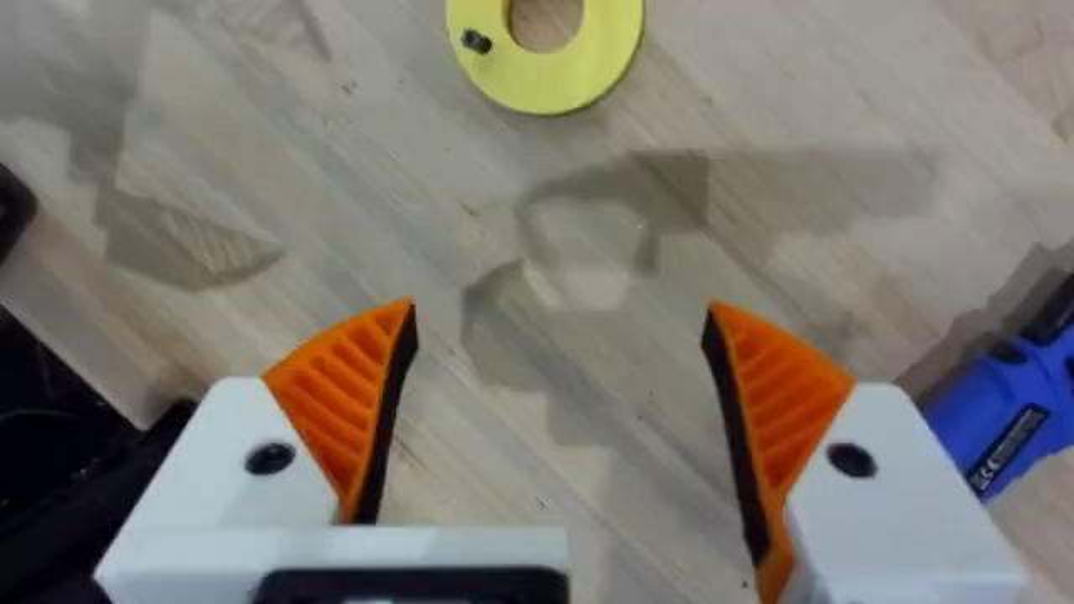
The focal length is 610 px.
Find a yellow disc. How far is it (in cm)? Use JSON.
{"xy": [546, 34], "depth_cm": 28.9}
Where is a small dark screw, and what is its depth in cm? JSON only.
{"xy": [475, 41], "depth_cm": 26.8}
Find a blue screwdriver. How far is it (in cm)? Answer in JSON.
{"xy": [1007, 403], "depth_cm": 26.1}
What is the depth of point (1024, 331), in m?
0.271
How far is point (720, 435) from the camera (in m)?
0.321
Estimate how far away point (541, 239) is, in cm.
31.2
